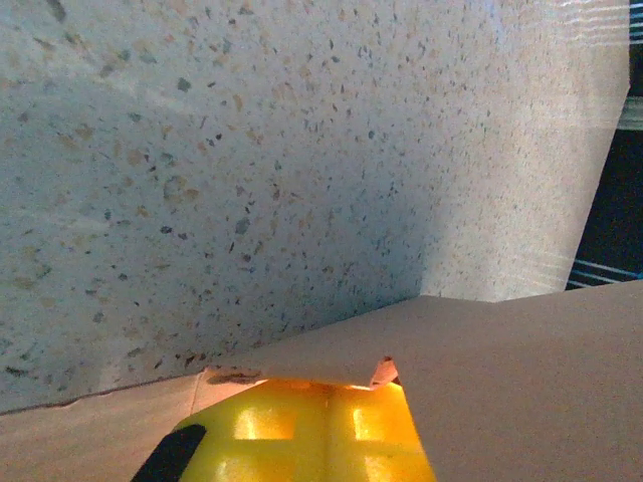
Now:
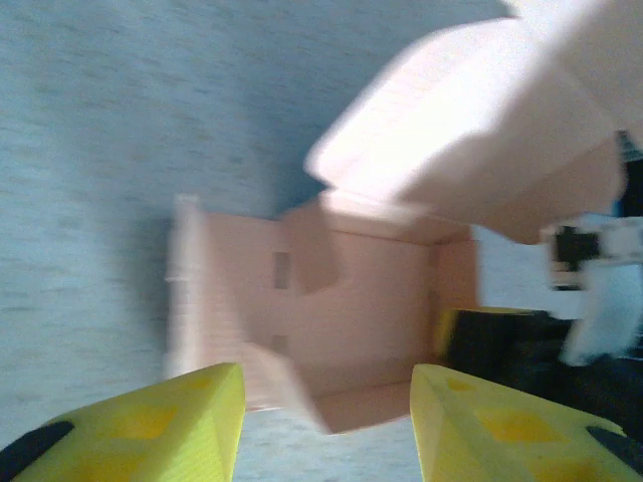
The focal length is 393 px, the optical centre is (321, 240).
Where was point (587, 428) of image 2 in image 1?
on the gripper
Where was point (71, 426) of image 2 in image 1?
on the gripper
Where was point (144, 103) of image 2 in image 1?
[22, 131]
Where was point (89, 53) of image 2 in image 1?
out of view
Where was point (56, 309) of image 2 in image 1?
out of view
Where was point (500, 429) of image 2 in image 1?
on the gripper
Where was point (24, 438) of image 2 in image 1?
on the gripper
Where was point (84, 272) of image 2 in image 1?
out of view
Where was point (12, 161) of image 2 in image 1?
out of view
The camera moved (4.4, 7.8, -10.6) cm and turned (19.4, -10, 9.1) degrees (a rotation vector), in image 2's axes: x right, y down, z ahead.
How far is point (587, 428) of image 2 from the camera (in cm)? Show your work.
Same point in image 1: it moves with the camera, so can't triangulate
Estimated depth ≈ 6.2 cm
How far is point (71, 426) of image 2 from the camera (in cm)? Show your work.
Same point in image 1: it moves with the camera, so can't triangulate
Estimated depth ≈ 6.3 cm
